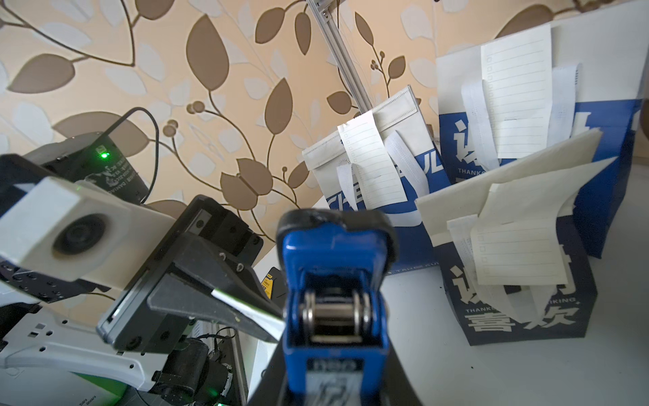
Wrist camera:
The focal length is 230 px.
The long receipt at <379, 181> measures 55 mm across.
The long receipt at <379, 181> sits 354 mm from the camera.
